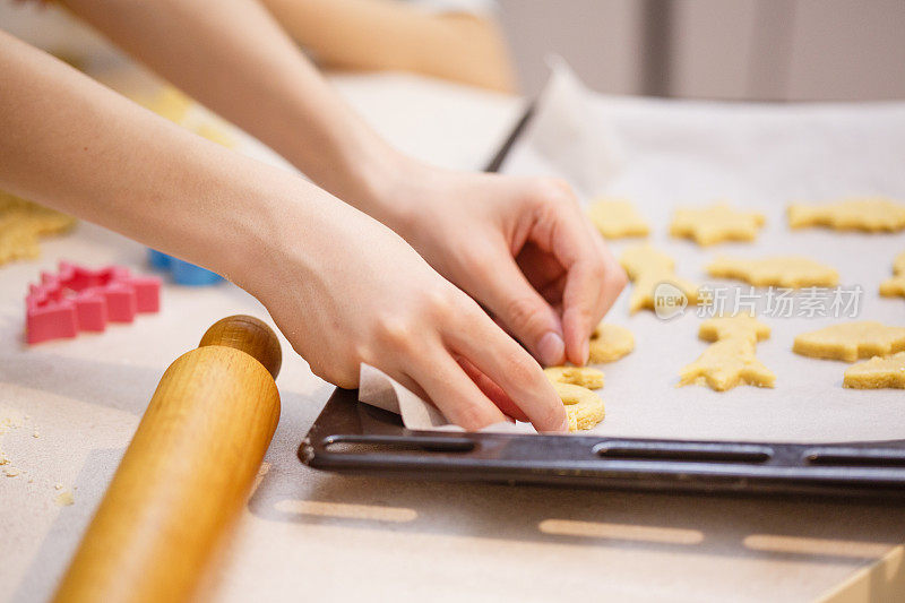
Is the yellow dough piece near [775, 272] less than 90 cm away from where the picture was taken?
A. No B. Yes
B

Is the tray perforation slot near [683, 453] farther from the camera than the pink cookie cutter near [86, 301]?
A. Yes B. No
B

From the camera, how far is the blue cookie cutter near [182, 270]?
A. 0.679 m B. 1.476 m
A

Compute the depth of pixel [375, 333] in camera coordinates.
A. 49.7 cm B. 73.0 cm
A

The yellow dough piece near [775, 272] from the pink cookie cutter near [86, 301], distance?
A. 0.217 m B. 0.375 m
B

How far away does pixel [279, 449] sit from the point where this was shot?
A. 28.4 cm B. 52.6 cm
B

